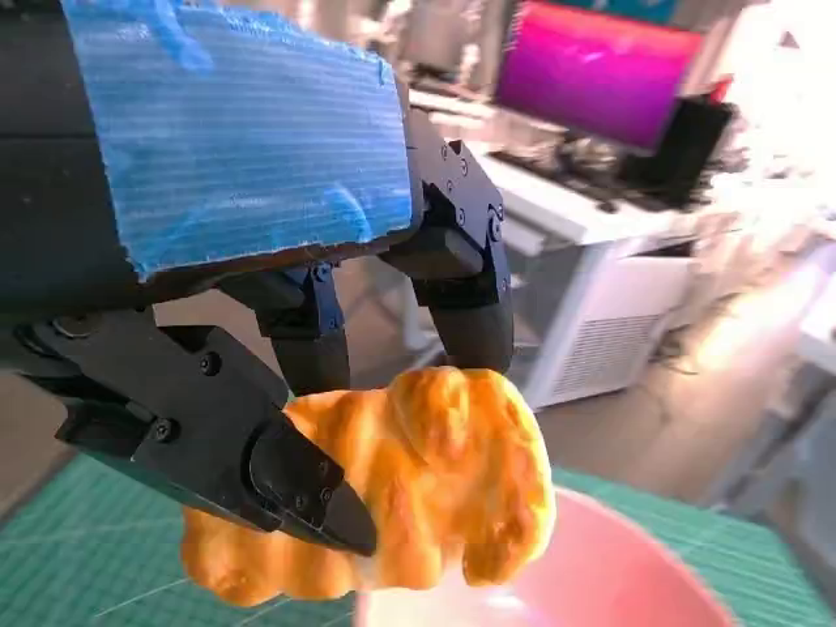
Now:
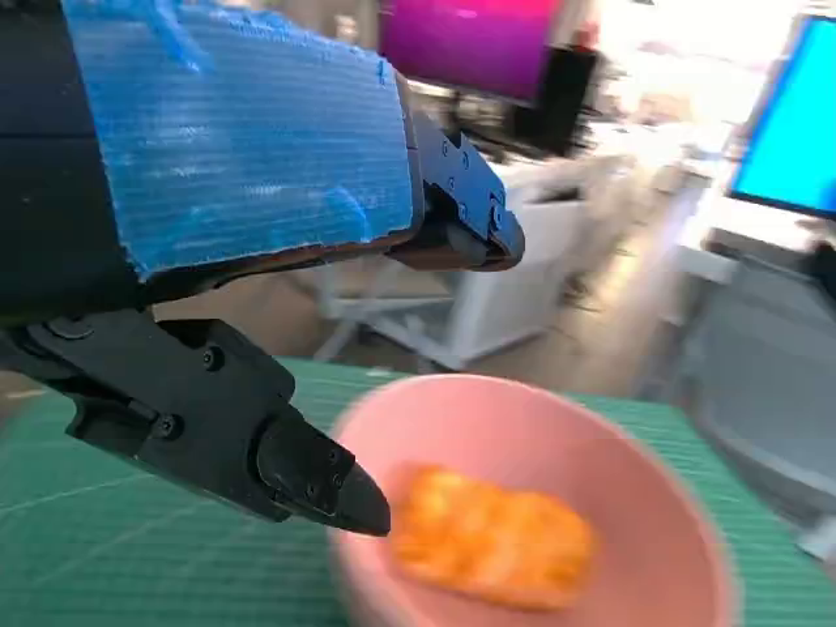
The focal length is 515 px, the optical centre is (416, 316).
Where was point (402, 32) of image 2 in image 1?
[522, 68]
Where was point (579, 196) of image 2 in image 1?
[689, 252]
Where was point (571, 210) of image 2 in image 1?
[678, 266]
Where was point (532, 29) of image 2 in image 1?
[662, 78]
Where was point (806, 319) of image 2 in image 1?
out of view
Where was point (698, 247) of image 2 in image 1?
[822, 335]
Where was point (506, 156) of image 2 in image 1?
[614, 204]
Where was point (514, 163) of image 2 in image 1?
[621, 213]
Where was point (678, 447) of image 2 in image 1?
[770, 583]
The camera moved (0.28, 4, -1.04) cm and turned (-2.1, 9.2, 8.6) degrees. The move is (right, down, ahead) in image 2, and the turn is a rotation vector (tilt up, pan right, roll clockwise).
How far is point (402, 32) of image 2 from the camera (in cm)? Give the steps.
Same point in image 1: (522, 68)
Lens distortion: small
Corrected for the turn = (522, 68) rotated by (2.1, -9.2, -8.6) degrees = (400, 41)
Parallax in y = 41 − 32 = 9 px, too small to triangulate
Depth by eye ≈ 155.5 cm
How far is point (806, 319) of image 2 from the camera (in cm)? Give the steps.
Same point in image 1: out of view, so can't triangulate
Depth by eye ≈ 81.7 cm
